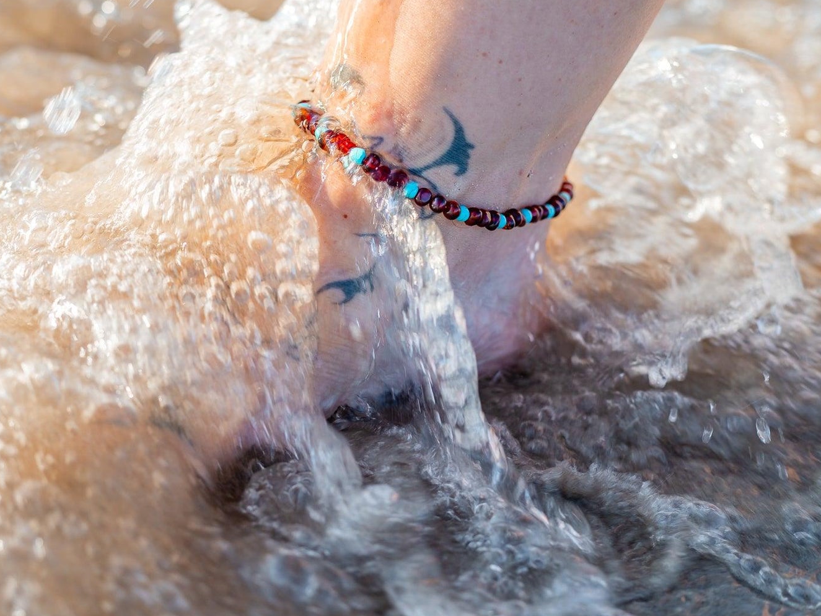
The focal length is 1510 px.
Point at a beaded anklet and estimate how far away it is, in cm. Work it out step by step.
Location: (408, 183)
Endpoints: (292, 118), (557, 214)
Size in pixels = √((557 - 292)² + (214 - 118)²) = 282 px
Actual size ≈ 8.5 cm
Distance = focal length · actual size / size in pixels = 1510 · 8.5 / 282 = 45.5 cm
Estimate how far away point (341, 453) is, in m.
0.436
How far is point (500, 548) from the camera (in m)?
0.408
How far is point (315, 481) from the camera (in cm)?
42.4
